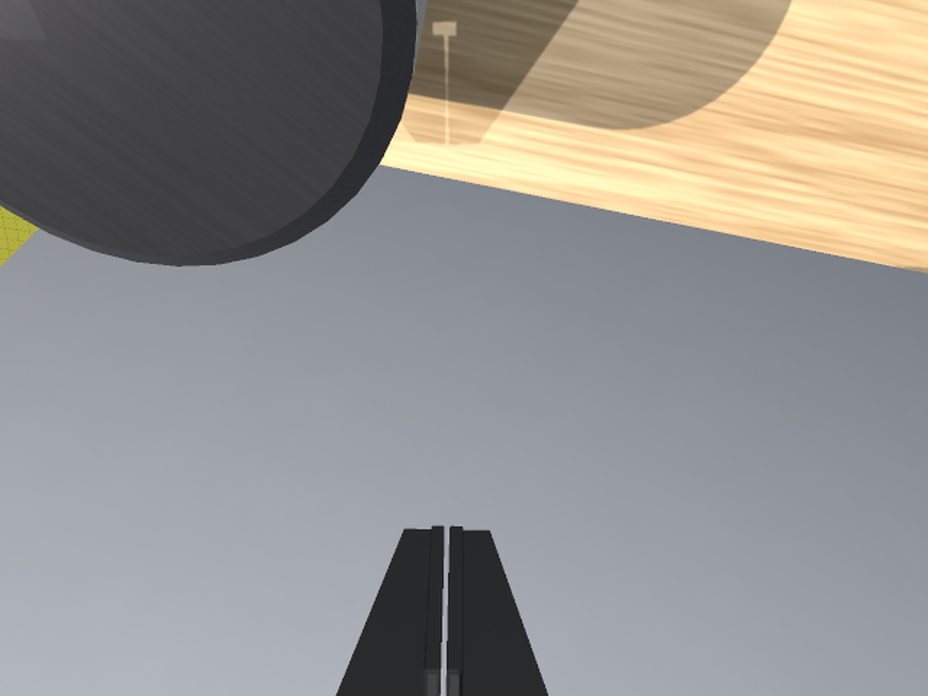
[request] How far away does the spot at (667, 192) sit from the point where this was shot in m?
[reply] 0.227 m.
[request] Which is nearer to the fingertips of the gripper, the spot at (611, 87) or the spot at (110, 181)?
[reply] The spot at (110, 181).
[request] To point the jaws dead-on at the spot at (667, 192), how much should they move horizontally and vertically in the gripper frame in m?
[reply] Right 0.063 m, up 0.023 m.
